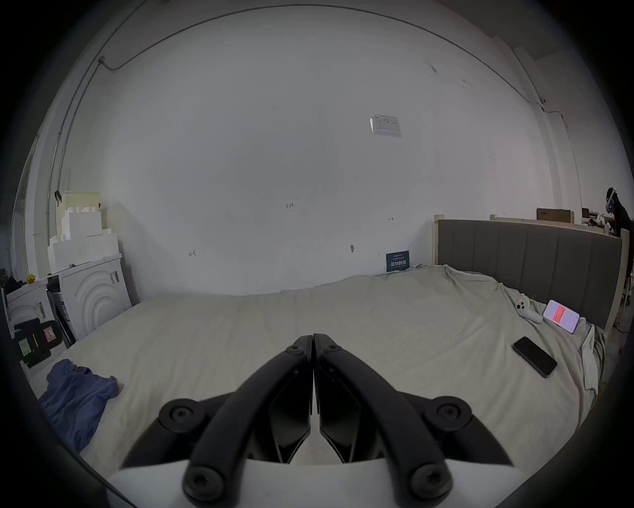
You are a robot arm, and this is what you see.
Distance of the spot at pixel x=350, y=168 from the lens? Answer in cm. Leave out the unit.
101.9

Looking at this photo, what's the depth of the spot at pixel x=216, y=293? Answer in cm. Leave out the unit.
102.6

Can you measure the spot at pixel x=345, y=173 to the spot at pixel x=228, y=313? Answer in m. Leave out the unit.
0.954

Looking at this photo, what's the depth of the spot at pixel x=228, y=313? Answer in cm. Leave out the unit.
73.6

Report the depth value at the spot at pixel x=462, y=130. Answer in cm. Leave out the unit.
105.5

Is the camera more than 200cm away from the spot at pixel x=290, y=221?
no

